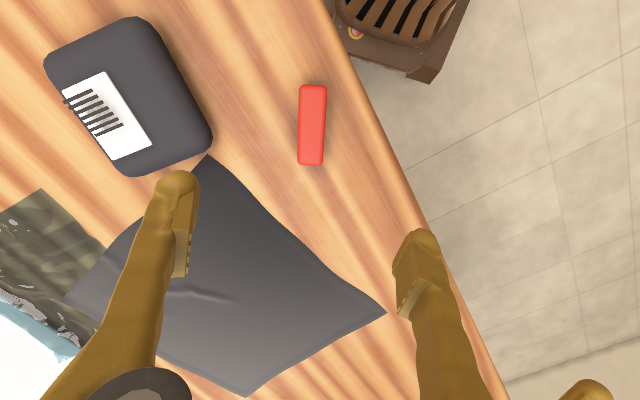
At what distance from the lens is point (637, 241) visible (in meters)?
1.37

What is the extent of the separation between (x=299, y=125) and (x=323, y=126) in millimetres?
27

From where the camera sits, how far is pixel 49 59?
0.25 metres

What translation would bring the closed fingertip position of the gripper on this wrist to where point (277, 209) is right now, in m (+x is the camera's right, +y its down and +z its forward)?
(-0.051, 0.001, 0.237)

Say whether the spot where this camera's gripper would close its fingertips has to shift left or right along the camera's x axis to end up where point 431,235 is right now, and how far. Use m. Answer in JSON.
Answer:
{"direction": "right", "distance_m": 0.061}

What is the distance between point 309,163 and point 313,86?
3.34 inches

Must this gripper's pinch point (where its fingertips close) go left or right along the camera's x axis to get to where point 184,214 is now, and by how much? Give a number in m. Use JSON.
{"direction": "left", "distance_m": 0.041}

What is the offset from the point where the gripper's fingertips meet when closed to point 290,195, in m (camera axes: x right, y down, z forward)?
(-0.033, -0.019, 0.228)

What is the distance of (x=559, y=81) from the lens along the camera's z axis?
1019 millimetres

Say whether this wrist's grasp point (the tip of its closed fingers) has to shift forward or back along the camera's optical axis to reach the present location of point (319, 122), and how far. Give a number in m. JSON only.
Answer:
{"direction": "forward", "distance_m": 0.165}

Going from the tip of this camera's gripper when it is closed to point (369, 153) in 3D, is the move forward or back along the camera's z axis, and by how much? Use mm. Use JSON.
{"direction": "forward", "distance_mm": 207}

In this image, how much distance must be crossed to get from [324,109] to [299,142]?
0.151 ft

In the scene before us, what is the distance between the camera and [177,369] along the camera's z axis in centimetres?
51.1

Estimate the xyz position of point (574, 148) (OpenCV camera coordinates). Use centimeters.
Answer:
(107.7, -21.8, 113.7)

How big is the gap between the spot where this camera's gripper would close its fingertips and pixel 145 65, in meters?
0.24

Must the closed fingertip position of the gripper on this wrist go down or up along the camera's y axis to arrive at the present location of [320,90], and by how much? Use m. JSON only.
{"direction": "up", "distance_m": 0.129}

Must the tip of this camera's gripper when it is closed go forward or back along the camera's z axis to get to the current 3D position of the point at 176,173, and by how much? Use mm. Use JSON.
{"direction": "back", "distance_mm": 25}

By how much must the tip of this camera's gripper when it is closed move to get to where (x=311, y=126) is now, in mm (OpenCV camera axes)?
(-2, -95, 166)

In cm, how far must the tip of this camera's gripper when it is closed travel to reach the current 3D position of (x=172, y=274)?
6.1

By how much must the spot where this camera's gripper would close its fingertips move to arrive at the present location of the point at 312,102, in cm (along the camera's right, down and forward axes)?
(-0.1, -11.8, 15.5)
